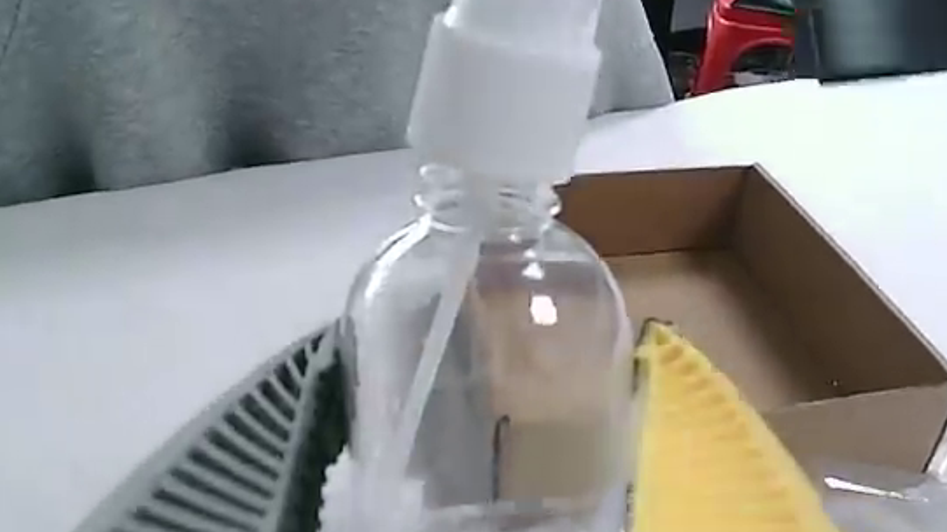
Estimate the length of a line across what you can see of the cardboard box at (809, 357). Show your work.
Actual size ≈ 17.6 cm
Edges: (626, 173), (921, 469)
Size in pixels = sqrt((921 - 626)^2 + (469 - 173)^2) = 418 px
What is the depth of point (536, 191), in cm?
10.1
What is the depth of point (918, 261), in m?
0.397
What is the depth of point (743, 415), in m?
0.098
